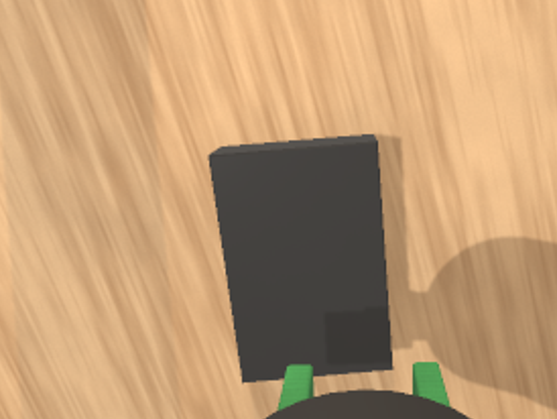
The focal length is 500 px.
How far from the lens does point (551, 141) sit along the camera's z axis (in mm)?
201

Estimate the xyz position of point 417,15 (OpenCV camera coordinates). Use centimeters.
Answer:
(5.7, -7.9, 19.4)

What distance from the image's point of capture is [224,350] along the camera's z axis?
0.25 m

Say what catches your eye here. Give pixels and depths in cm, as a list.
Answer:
- box (303, 255): 20.3 cm

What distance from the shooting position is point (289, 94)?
0.21 meters

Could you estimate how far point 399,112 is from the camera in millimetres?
206

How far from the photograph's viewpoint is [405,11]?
0.20m

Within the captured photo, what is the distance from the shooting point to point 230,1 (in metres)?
0.20

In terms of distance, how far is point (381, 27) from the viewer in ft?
0.65

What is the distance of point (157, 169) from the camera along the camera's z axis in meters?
0.23
